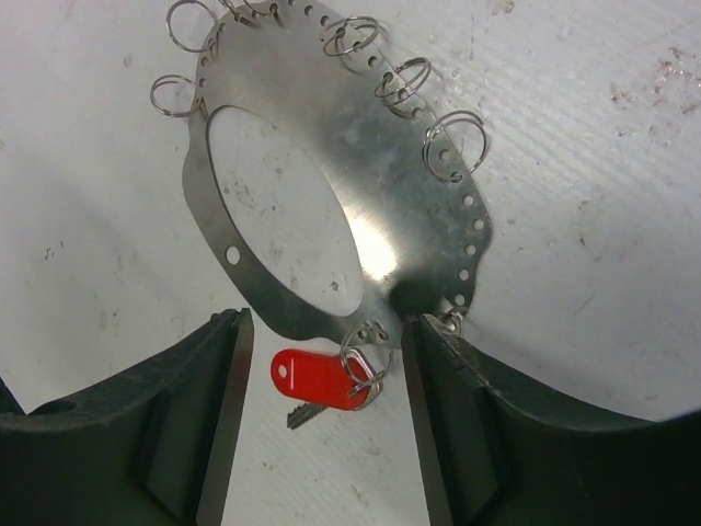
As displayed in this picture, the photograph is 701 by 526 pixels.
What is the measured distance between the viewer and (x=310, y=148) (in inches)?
8.03

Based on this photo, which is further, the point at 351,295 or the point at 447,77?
the point at 351,295

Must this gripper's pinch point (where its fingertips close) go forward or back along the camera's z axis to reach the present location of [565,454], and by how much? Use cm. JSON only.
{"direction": "back", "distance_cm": 8.9}

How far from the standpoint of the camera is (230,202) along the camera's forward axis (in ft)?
0.74

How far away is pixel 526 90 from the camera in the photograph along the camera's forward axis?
0.17 m

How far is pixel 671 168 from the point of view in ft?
0.49

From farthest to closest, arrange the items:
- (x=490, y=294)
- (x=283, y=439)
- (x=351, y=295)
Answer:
(x=283, y=439)
(x=351, y=295)
(x=490, y=294)

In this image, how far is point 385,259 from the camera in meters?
0.19

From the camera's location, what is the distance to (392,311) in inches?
7.62

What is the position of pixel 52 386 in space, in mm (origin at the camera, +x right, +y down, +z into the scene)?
(-191, 79, 297)

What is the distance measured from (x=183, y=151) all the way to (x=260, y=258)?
0.07 meters

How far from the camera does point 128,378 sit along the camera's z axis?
9.3cm

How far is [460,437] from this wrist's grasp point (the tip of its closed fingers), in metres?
0.06

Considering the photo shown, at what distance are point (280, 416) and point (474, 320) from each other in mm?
103

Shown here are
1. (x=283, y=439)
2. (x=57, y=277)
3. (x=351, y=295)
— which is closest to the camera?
(x=351, y=295)

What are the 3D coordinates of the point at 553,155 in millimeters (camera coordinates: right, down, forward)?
(69, -37, 164)

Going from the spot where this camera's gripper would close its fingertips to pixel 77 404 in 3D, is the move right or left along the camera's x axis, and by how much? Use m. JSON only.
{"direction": "left", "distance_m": 0.038}

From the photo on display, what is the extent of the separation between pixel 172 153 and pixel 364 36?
0.370 feet

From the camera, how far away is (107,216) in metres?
0.26

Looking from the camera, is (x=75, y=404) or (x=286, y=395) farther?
(x=286, y=395)

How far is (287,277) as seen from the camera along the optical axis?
0.21 metres

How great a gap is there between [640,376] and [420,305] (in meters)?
0.08

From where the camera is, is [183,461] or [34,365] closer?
[183,461]

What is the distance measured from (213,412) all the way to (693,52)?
176mm

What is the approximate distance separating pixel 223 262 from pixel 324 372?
7.2cm

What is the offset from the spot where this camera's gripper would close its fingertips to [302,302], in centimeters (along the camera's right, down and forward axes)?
(-1.4, 0.0, 6.2)

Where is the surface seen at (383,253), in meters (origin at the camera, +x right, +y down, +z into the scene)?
(0.013, -0.004, 0.193)
